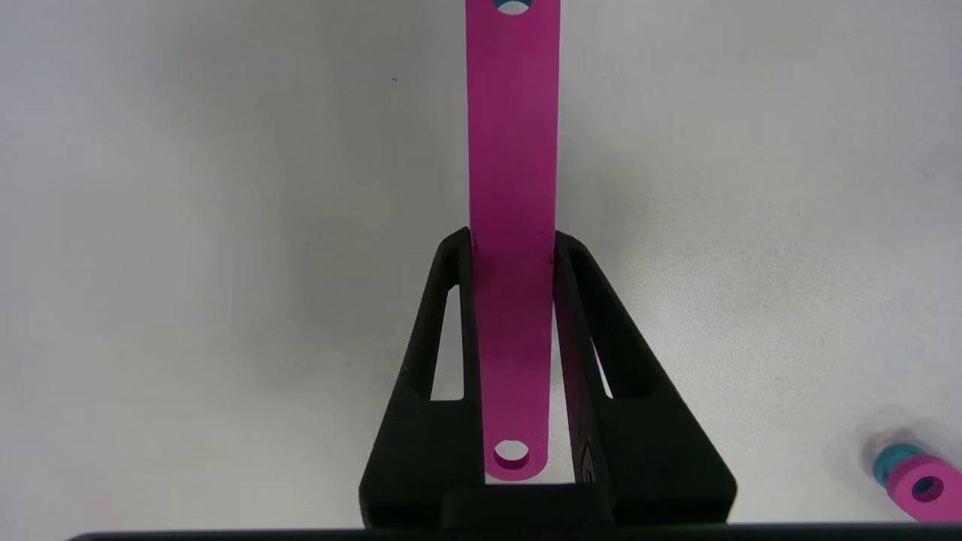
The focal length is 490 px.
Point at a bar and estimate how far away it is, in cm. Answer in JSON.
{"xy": [512, 151], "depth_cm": 11.1}
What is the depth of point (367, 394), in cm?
16.3
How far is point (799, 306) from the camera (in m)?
0.15
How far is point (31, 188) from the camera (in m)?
0.15
